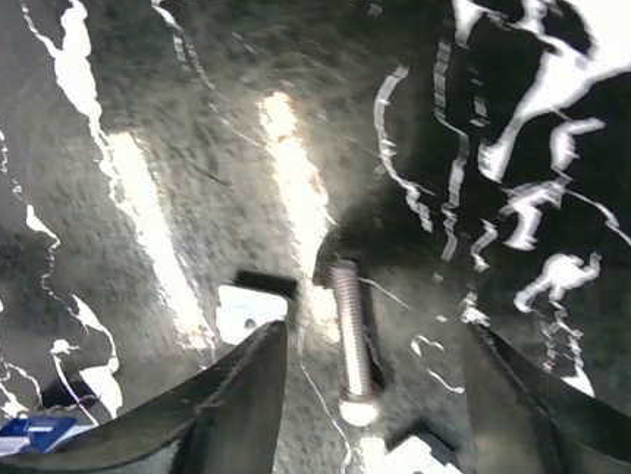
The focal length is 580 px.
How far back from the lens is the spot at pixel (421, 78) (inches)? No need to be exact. 5
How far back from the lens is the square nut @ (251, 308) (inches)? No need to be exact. 7
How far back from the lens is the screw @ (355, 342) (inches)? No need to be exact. 6
